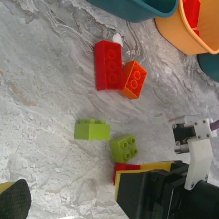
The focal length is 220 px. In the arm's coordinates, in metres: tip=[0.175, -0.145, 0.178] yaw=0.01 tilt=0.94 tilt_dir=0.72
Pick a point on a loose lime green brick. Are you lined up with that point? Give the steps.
Loose lime green brick: at (91, 130)
Where the gripper would land if it went straight down: (6, 160)
Offset right in the image ≈ 0.079 m
Offset up in the image ≈ 0.030 m
Image right, in the arm's axes = (cos(yaw), sin(yaw)) = (cos(0.01), sin(0.01)) = (1.000, 0.010)
Image up, in the arm's axes = (-sin(yaw), cos(yaw)) = (-0.010, 1.000)
Move = offset right * image right + offset up * image up = 0.079 * (1.000, 0.010) + 0.030 * (-0.010, 1.000) = (0.079, 0.031) m
Goal = tip + move = (0.175, -0.145) + (0.079, 0.031) = (0.254, -0.114) m
Distance to move = sqrt(0.079^2 + 0.031^2) = 0.085 m
Lined up (within 0.02 m)? 0.085 >= 0.02, so no
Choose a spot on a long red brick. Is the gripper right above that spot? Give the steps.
Long red brick: at (108, 66)
Where the gripper would land if it went straight down: (6, 160)
Offset right in the image ≈ 0.109 m
Offset up in the image ≈ 0.113 m
Image right, in the arm's axes = (cos(yaw), sin(yaw)) = (cos(0.01), sin(0.01)) = (1.000, 0.010)
Image up, in the arm's axes = (-sin(yaw), cos(yaw)) = (-0.010, 1.000)
Move = offset right * image right + offset up * image up = 0.109 * (1.000, 0.010) + 0.113 * (-0.010, 1.000) = (0.108, 0.114) m
Goal = tip + move = (0.175, -0.145) + (0.108, 0.114) = (0.283, -0.031) m
Distance to move = sqrt(0.108^2 + 0.114^2) = 0.157 m
Lined up (within 0.02 m)? 0.157 >= 0.02, so no
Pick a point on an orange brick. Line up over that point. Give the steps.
Orange brick: at (134, 79)
Where the gripper would land if it went straight down: (6, 160)
Offset right in the image ≈ 0.161 m
Offset up in the image ≈ 0.105 m
Image right, in the arm's axes = (cos(yaw), sin(yaw)) = (cos(0.01), sin(0.01)) = (1.000, 0.010)
Image up, in the arm's axes = (-sin(yaw), cos(yaw)) = (-0.010, 1.000)
Move = offset right * image right + offset up * image up = 0.161 * (1.000, 0.010) + 0.105 * (-0.010, 1.000) = (0.160, 0.107) m
Goal = tip + move = (0.175, -0.145) + (0.160, 0.107) = (0.335, -0.038) m
Distance to move = sqrt(0.160^2 + 0.107^2) = 0.192 m
Lined up before the move (within 0.02 m)? 0.192 >= 0.02, so no
